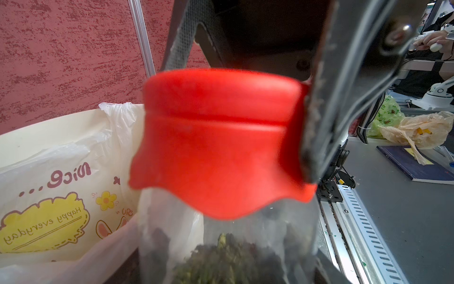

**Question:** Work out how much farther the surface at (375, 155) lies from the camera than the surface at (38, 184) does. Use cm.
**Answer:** 43.2

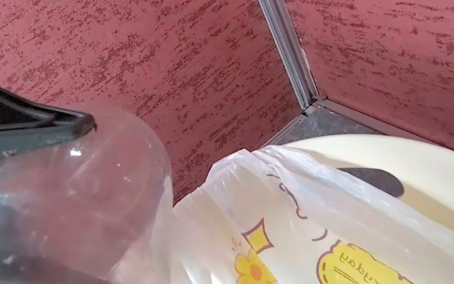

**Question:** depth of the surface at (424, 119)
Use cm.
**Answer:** 61.5

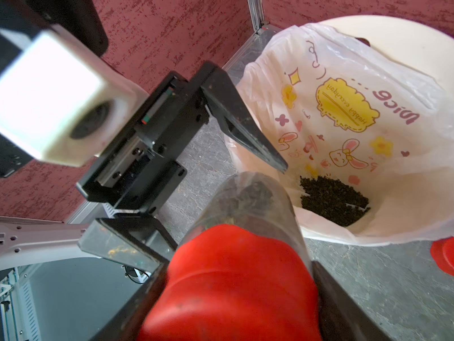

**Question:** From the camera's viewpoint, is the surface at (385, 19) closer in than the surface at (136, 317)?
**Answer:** no

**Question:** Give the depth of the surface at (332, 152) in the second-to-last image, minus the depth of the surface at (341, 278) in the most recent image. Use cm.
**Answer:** -13.1

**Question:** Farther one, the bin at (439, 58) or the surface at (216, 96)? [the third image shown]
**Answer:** bin at (439, 58)

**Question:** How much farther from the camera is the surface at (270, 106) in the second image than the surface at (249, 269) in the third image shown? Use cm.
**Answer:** 77.6

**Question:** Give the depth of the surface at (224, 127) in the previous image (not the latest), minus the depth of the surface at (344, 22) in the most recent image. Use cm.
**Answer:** 56.4

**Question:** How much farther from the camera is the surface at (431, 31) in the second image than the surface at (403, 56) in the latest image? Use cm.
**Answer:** 27.0

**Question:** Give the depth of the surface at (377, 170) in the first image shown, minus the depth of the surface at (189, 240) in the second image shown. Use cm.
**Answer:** 29.6

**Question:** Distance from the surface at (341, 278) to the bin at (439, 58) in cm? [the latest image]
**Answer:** 38.2

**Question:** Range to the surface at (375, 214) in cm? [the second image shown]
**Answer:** 23.5

